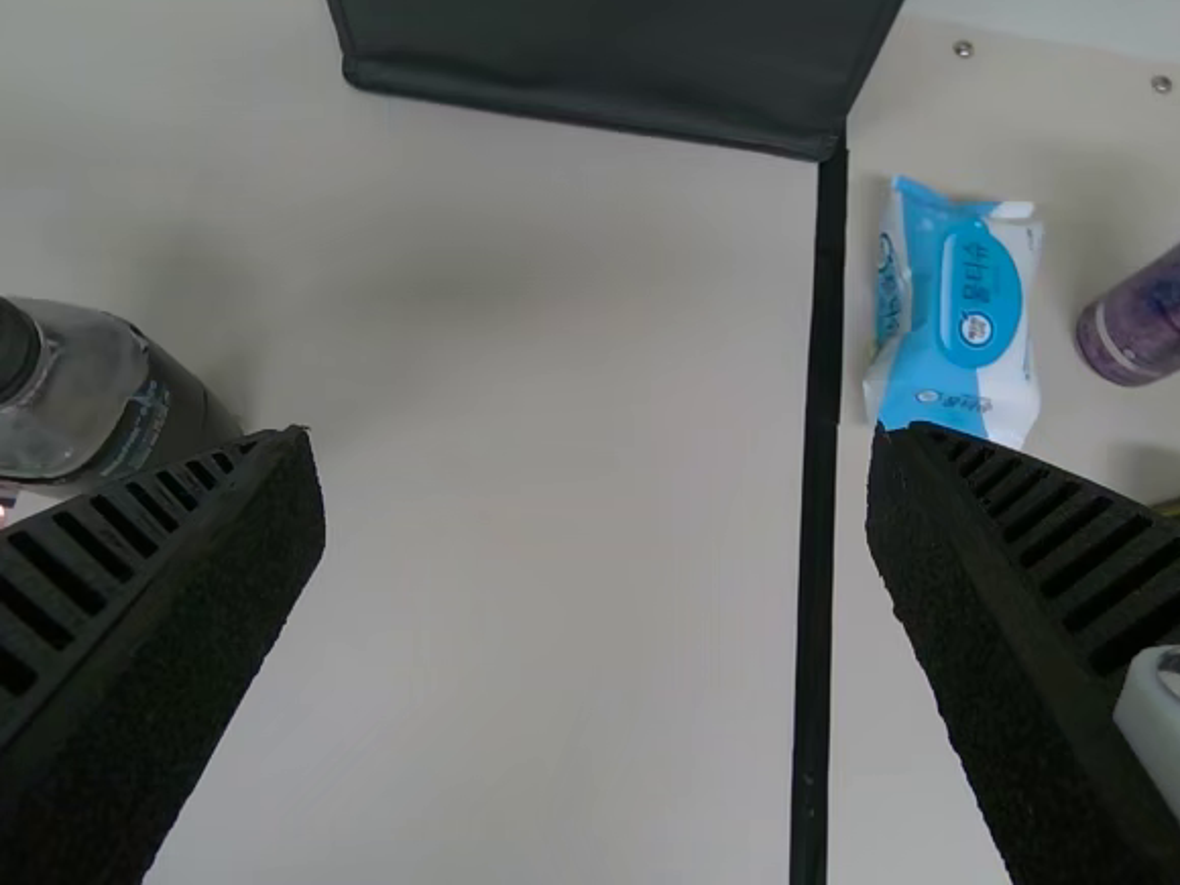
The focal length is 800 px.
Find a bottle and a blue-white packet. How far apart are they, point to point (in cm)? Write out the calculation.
Bottle: pixel (96, 405), depth ≈ 27.4 cm
Blue-white packet: pixel (957, 263), depth ≈ 41.1 cm
Gap in the image plane ≈ 35.7 cm
Depth gap = 41.1 - 27.4 = 13.7 cm
Straight-line distance = √(gap in the image plane² + depth gap²) = √(35.7² + 13.7²) = 38.2 cm
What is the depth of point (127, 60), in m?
0.458
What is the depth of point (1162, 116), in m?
0.537
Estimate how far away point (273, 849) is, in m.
0.344
